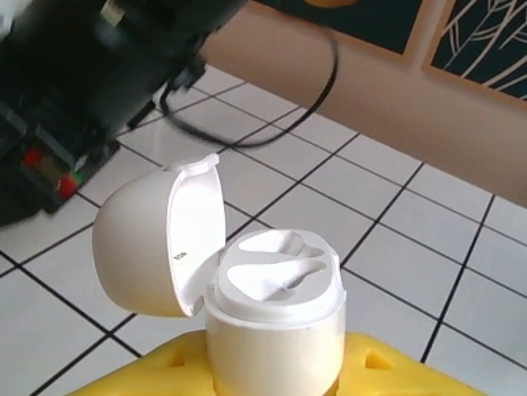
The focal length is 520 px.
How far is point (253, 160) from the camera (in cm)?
62.8
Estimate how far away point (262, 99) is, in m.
0.787
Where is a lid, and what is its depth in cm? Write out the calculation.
Pixel: (160, 230)
Edges: (159, 170), (159, 314)
Apparent size = 314 - 170 = 144 px
Actual size ≈ 2.1 cm
Depth = focal length · actual size / apparent size = 520 · 2.1 / 144 = 7.6 cm
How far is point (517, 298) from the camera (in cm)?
51.1
